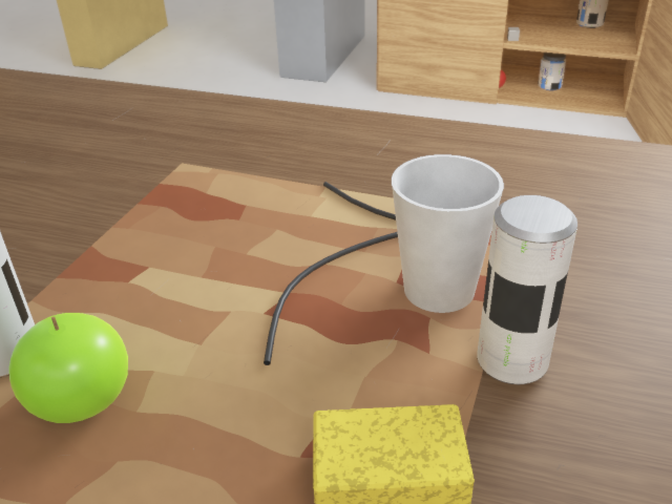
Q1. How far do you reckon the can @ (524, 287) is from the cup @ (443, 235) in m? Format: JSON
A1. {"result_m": 0.087}

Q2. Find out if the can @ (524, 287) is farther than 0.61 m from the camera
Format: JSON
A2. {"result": false}

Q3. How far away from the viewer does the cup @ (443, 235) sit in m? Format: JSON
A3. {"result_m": 0.524}

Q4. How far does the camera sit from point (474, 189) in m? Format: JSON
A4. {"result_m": 0.576}

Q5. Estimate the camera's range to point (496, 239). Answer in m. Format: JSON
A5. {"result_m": 0.458}

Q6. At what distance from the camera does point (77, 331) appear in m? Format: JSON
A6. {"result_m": 0.474}

